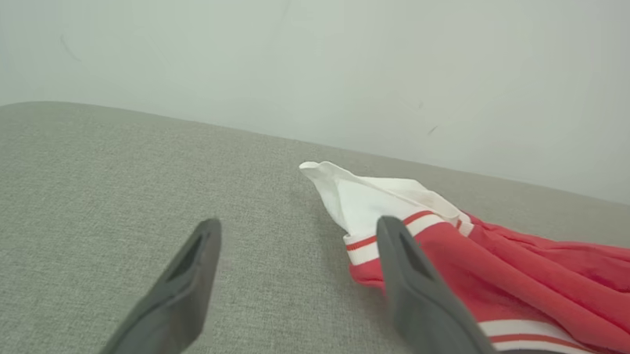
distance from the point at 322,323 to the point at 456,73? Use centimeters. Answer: 49.4 centimeters
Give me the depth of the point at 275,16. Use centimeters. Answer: 55.4 centimeters
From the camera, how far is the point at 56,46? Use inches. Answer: 22.0 inches
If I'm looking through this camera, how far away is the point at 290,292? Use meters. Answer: 0.227 meters
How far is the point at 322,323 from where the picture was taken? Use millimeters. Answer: 213 millimeters
